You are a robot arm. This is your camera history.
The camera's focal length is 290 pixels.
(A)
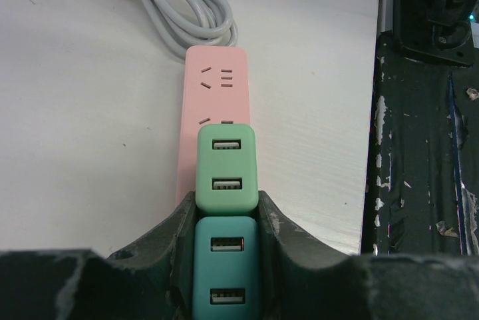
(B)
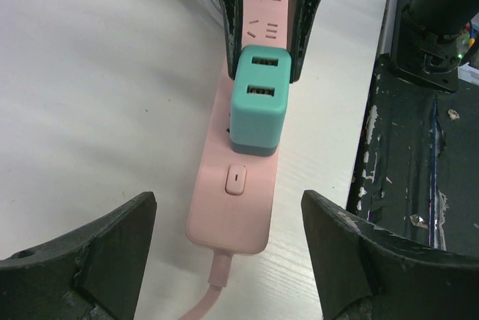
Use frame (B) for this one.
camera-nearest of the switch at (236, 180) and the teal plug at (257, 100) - the teal plug
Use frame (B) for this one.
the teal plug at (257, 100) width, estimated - 2.5 cm
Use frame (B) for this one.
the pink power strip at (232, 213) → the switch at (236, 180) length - 1.8 cm
